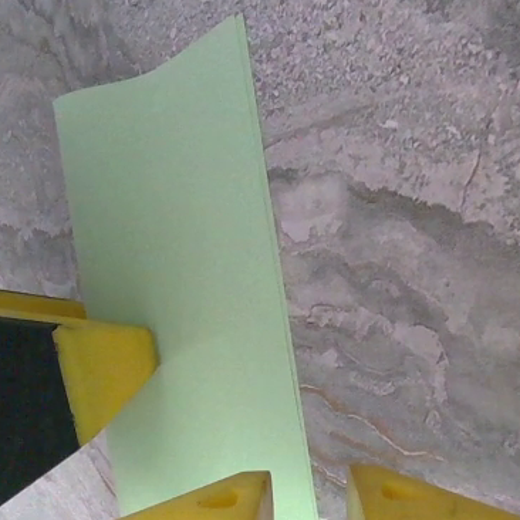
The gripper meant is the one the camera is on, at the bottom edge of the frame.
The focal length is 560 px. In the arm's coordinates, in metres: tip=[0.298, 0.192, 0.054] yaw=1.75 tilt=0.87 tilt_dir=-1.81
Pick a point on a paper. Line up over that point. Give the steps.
Paper: at (162, 145)
Going straight down, the gripper lands at: (442, 431)
Gap right in the picture ≈ -0.100 m
Gap up in the picture ≈ 0.070 m
Picture right, in the arm's axes = (cos(yaw), sin(yaw)) = (cos(1.75), sin(1.75)) = (-0.178, 0.984)
Picture up, in the arm's axes = (-sin(yaw), cos(yaw)) = (-0.984, -0.178)
Move = gap right × picture right + gap up × picture up = -0.100 × (-0.178, 0.984) + 0.070 × (-0.984, -0.178) = (-0.051, -0.111) m
New position = tip + move = (0.298, 0.192) + (-0.051, -0.111) = (0.247, 0.081) m
Length of the move = √((-0.051)² + (-0.111)²) = 0.122 m
Lined up already (within 0.02 m)? 0.122 ≥ 0.02, so no
